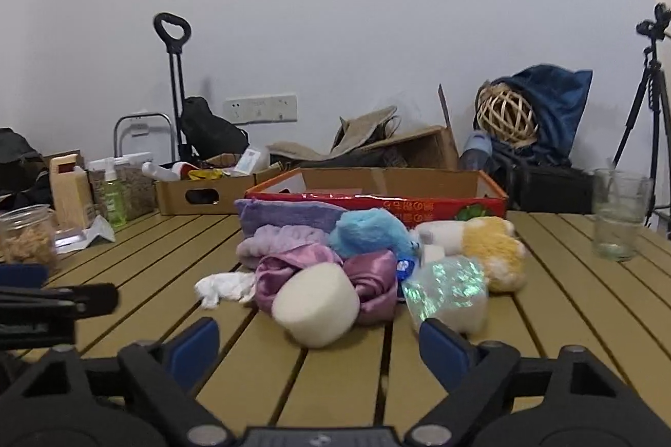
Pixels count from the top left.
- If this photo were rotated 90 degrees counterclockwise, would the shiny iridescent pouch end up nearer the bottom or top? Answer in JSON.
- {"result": "top"}
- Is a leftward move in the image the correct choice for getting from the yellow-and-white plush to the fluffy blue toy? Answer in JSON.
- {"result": "yes"}
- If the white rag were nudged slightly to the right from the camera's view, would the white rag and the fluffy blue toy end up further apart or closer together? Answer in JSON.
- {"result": "closer together"}
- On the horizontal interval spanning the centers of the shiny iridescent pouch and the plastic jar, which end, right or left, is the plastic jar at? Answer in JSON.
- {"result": "left"}
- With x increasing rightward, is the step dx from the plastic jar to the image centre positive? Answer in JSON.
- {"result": "yes"}
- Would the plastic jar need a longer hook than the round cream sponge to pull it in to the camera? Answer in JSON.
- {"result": "yes"}
